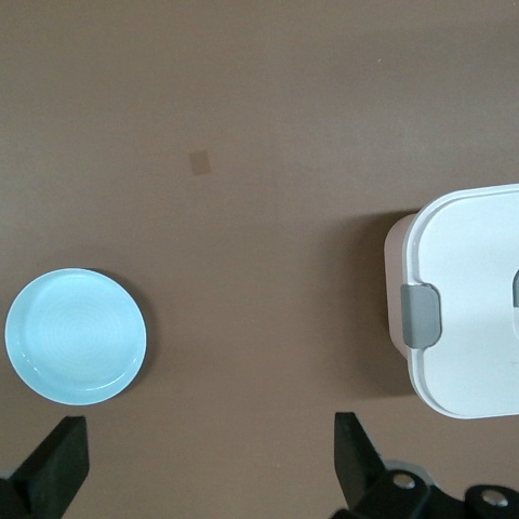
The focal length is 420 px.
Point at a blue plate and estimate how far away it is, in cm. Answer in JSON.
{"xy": [75, 324], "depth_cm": 56.4}
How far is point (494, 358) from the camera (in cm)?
41.8
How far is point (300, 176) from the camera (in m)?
0.548
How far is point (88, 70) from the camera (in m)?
0.531
